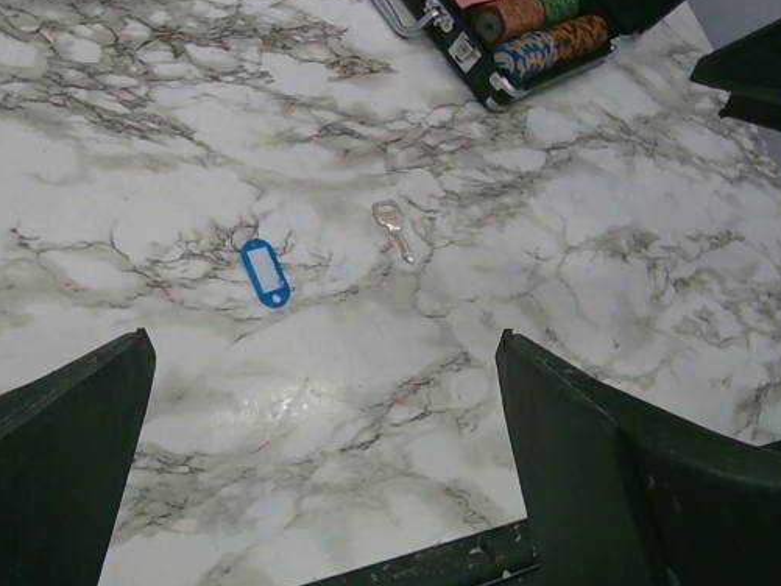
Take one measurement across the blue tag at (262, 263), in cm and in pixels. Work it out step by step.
Actual size ≈ 4.8 cm
Endpoints: (252, 240), (280, 306)
Apparent size = √((280 − 252)² + (306 − 240)²) = 72 px
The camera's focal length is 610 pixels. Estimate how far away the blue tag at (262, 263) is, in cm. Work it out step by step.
Depth = focal length × actual size ÷ apparent size = 610 × 4.8 ÷ 72 = 40.7 cm
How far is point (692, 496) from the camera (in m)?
0.067
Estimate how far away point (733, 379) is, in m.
0.558
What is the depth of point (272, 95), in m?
0.469
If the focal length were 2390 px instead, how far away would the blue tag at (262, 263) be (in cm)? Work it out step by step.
Depth = focal length × actual size ÷ apparent size = 2390 × 4.8 ÷ 72 = 159.3 cm
